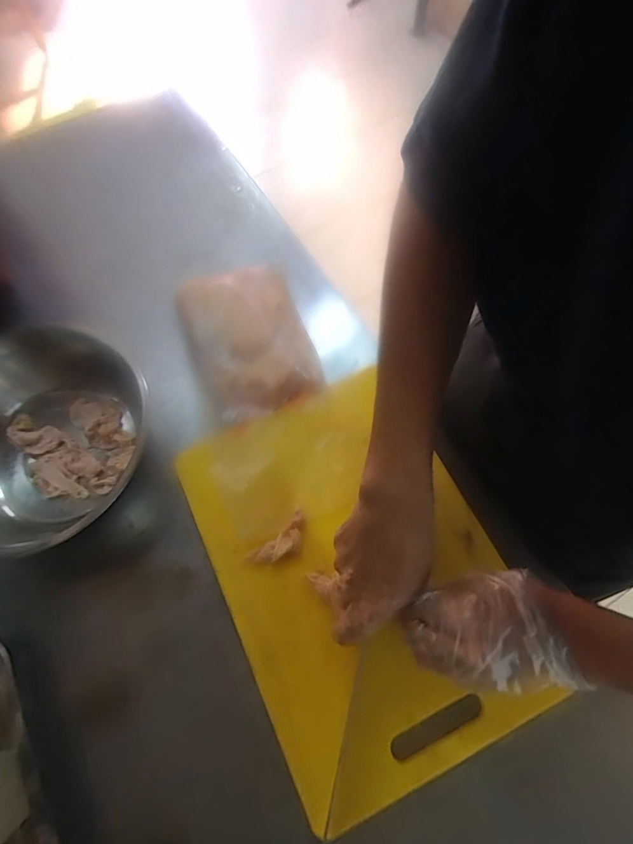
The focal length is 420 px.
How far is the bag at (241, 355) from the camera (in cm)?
46.6
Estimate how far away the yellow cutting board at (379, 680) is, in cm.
38.9
